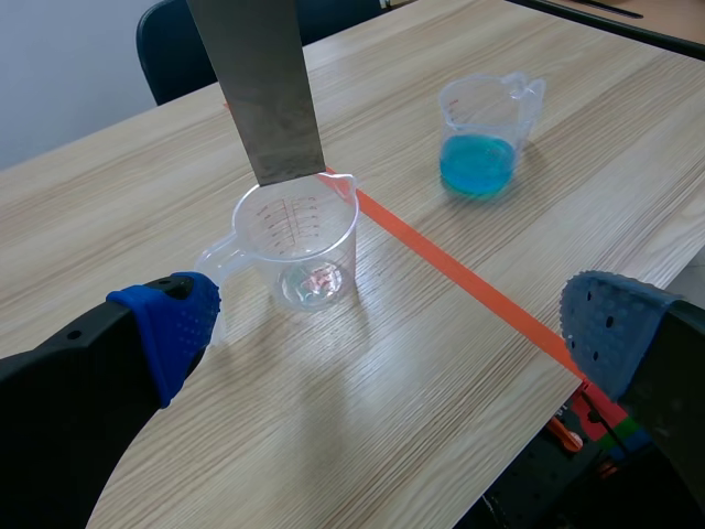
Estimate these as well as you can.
> Based on the image, is the blue-liquid cup less than 16 cm across?
Yes
> Does the blue liquid have a width below 20 cm?
Yes
> i want the blue-liquid cup seen at column 490, row 112 where the blue liquid seen at column 476, row 162 is. how far left/right, up/down and forward/back in camera terms? A rough figure will do.
Left: 3 cm; down: 6 cm; back: 4 cm
